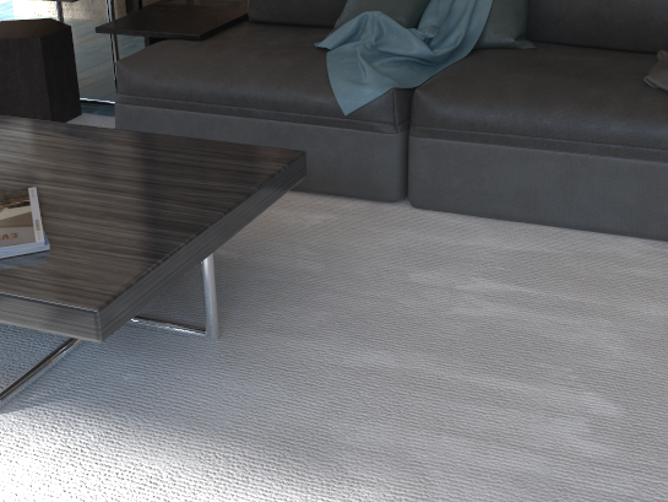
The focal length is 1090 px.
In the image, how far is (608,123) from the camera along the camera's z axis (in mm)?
2830

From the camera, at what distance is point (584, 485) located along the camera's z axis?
1.96m

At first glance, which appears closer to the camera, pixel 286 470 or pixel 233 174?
pixel 286 470

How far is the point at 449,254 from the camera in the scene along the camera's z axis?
9.36 feet

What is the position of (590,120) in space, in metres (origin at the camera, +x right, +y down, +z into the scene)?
(0.67, -0.34, 2.84)

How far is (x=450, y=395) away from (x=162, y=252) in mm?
653

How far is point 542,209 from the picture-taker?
9.76 ft

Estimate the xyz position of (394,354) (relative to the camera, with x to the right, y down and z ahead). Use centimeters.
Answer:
(13, 22, 239)

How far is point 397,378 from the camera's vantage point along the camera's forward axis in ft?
7.55

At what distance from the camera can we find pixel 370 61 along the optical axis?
319 centimetres

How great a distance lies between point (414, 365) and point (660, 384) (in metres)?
0.51

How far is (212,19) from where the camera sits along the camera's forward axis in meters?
3.76

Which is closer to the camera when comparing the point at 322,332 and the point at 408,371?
the point at 408,371

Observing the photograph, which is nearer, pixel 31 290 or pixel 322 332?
pixel 31 290

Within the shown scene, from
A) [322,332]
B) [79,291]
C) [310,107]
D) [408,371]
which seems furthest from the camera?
[310,107]

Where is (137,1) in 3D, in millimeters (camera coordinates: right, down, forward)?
(-1015, -1287, 5556)

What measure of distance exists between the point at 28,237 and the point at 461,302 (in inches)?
40.1

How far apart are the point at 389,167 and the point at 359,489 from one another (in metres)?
1.34

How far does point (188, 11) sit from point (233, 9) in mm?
163

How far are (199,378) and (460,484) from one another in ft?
2.06

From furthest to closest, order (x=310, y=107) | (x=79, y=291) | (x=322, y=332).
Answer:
(x=310, y=107), (x=322, y=332), (x=79, y=291)

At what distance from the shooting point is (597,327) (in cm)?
247

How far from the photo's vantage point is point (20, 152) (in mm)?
2737
